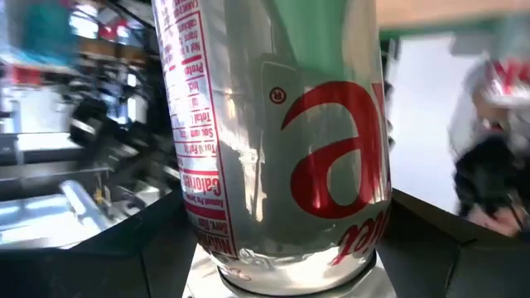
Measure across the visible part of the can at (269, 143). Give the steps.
Actual size: about 5.8 cm
Opposite edges: (178, 153), (388, 131)
Size in the image = sqrt((388 - 178)^2 + (153 - 131)^2) = 211 px
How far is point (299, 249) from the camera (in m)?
0.070
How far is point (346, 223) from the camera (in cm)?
7.0
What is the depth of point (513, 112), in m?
0.364
